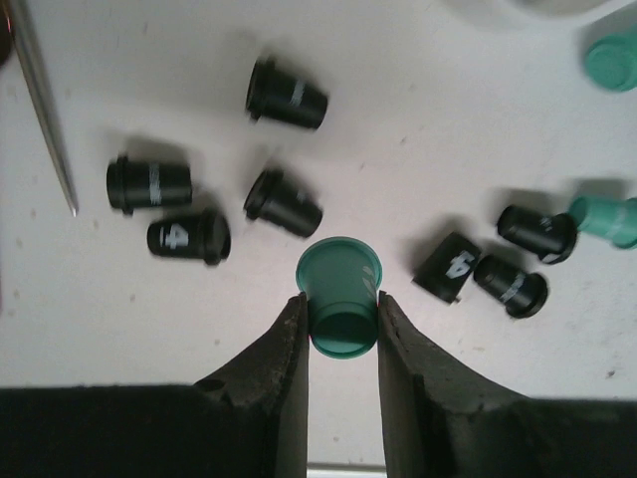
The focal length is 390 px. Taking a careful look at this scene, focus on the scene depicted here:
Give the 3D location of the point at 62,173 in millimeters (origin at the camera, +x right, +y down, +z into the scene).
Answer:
(-157, -41, 236)

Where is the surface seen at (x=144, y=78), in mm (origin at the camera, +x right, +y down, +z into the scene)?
(-103, -96, 228)

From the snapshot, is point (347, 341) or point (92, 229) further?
point (92, 229)

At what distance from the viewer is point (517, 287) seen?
259 millimetres

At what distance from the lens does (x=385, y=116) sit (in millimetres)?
247

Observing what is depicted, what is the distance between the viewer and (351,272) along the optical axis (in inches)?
5.71

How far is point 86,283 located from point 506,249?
293 millimetres

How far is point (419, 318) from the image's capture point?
11.47 inches

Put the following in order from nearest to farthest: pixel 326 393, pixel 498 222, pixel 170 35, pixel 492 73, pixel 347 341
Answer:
pixel 347 341, pixel 170 35, pixel 492 73, pixel 498 222, pixel 326 393

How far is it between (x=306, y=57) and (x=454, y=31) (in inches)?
3.63

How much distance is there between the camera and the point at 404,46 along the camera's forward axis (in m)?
0.24

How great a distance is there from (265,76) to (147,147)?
88 mm

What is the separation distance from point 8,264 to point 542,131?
14.32 inches

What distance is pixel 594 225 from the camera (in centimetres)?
25.6

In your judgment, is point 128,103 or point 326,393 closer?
point 128,103

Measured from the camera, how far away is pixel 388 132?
0.25 metres

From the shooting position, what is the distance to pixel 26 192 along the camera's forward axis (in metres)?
0.24

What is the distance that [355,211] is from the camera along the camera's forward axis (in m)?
0.26

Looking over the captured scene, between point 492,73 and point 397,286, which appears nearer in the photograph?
point 492,73

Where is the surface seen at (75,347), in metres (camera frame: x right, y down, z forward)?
(-0.172, 0.075, 0.272)

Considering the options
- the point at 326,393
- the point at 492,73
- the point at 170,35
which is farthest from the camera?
the point at 326,393

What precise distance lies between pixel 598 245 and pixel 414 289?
0.14 metres

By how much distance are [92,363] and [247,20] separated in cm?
25.3
